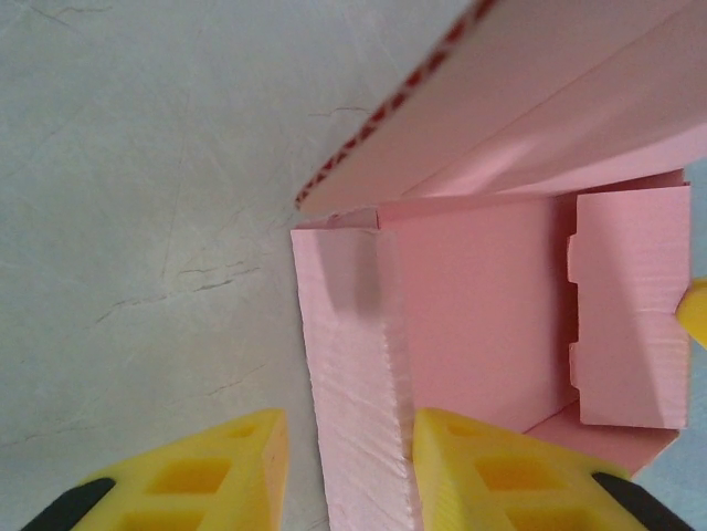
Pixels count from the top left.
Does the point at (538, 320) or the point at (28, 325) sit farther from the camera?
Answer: point at (538, 320)
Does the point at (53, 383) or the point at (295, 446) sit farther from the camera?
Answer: point at (295, 446)
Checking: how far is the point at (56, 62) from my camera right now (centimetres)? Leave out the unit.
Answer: 9.0
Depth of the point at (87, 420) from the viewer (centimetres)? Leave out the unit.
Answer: 9.7
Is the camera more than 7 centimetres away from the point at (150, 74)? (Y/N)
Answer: Y.
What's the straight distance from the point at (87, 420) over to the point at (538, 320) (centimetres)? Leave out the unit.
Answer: 16.4
